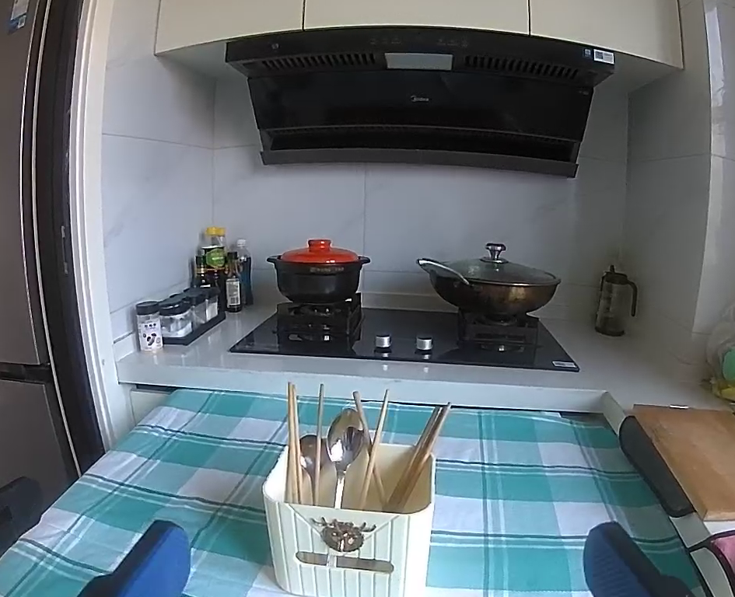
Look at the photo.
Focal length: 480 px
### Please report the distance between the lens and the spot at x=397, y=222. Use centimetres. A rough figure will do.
I'd estimate 139 centimetres.

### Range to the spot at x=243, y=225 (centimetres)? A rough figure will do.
144 centimetres, roughly.

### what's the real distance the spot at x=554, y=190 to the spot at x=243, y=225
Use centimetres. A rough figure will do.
93 centimetres

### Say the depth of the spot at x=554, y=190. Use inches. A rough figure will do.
51 inches.

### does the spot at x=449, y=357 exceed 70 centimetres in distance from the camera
Yep.

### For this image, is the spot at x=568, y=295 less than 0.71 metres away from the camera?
Nope.

